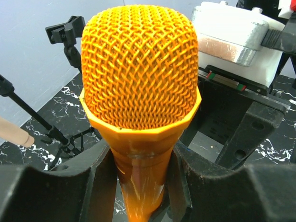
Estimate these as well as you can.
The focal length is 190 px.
The depth of the orange microphone near x=139, y=73 is 0.059 m.
Judging by eye, the surface at x=101, y=69 is 0.060 m from the camera.
The surface at x=228, y=7 sits 0.099 m from the camera.
The surface at x=137, y=147 sits 0.074 m from the camera.
The camera is separated from the surface at x=30, y=22 by 0.504 m.
The scene depth at the surface at x=186, y=122 is 0.073 m.
The orange microphone near x=139, y=73 lies at a distance from the surface at x=235, y=168 of about 0.148 m.
